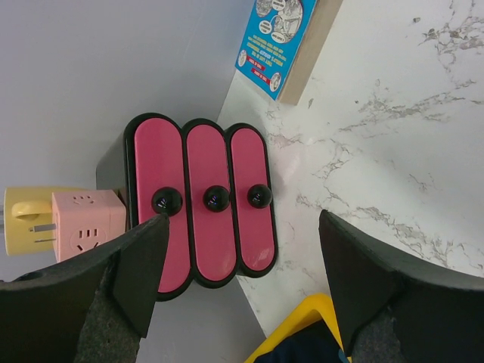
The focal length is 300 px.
Question: Relative to the gripper, how far over to the left or right is the yellow plastic bin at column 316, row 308, in millimetres?
Answer: 62 mm to the right.

